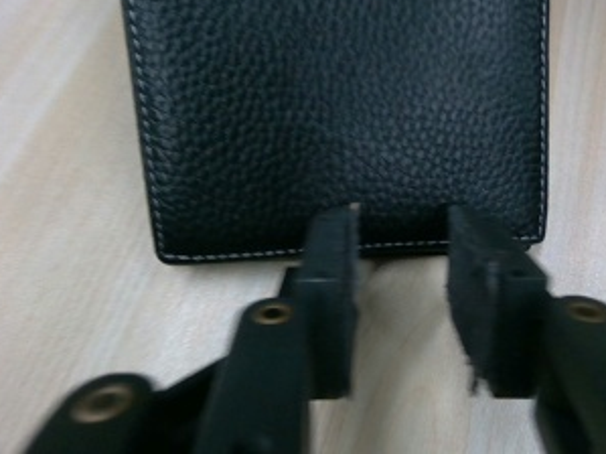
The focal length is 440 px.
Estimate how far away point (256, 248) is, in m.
0.09
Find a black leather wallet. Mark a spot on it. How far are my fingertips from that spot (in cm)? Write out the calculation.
Where the fingertips would meet: at (404, 240), depth ≈ 11.4 cm
Black leather wallet: at (341, 84), depth ≈ 9.3 cm
Ahead = object depth - fingertip depth = 9.3 - 11.4 = -2.1 cm
Right of the fingertips ≈ -1.5 cm
Down from the fingertips ≈ -3.4 cm
Straight-line distance = sqrt(ahead^2 + right^2 + down^2) = sqrt((-2.1)^2 + (-1.5)^2 + (-3.4)^2) = 4.3 cm
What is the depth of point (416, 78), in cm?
9.5
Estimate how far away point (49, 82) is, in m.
0.13
